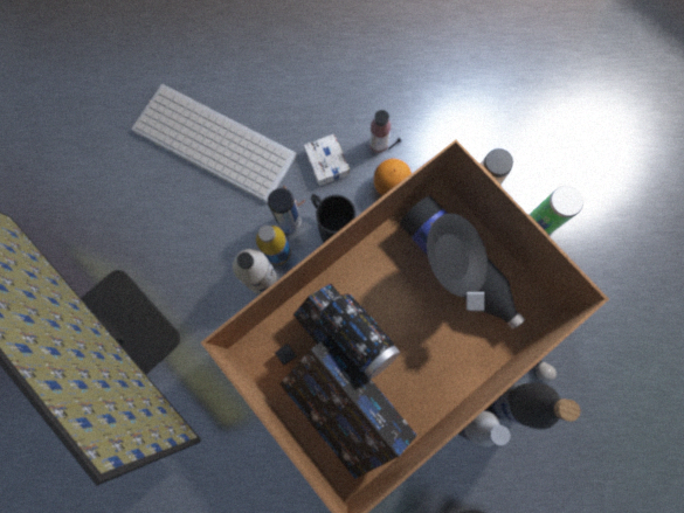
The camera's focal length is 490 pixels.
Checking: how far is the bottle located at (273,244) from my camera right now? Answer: 37.2 inches.
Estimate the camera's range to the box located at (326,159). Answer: 42.5 inches.
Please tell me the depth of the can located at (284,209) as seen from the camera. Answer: 37.1 inches.
